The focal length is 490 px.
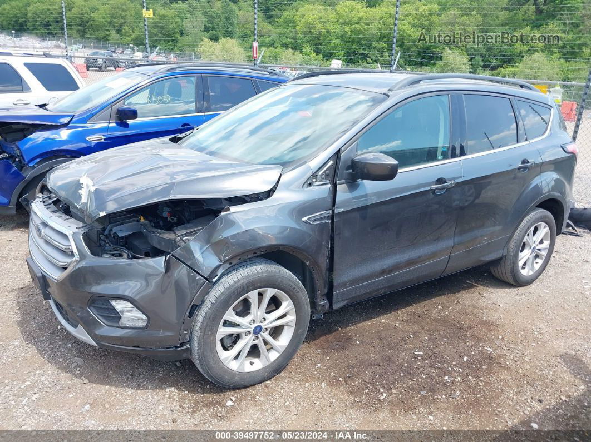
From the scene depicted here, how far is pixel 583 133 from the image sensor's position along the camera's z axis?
14516mm

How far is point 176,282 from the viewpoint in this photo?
2.67m

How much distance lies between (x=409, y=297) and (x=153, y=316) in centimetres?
250

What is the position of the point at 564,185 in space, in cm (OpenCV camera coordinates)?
(256, -34, 463)

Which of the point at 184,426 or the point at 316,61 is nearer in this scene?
the point at 184,426

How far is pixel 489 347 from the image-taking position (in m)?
3.65

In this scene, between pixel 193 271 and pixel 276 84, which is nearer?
pixel 193 271

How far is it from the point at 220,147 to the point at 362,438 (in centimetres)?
224

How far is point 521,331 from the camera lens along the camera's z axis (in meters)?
3.92

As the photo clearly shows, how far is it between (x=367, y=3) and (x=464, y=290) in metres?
15.9

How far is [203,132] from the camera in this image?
4148 mm

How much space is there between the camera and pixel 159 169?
3.14 metres

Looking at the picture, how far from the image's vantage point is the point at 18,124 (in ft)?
18.0

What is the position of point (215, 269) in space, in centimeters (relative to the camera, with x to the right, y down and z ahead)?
(-45, 27, 274)

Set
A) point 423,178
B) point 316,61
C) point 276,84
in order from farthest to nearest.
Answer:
point 316,61 > point 276,84 > point 423,178

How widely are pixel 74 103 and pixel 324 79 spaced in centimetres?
368

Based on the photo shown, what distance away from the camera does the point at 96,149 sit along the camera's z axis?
18.7 ft

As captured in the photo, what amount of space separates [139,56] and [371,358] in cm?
2899

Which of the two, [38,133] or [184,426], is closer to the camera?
[184,426]

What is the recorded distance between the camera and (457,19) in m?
23.4

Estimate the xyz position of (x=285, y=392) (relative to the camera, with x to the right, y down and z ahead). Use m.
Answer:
(-0.06, 1.07, 3.03)

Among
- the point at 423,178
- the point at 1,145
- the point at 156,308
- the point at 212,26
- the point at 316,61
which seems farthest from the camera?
the point at 212,26

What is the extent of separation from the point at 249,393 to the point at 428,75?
2767mm
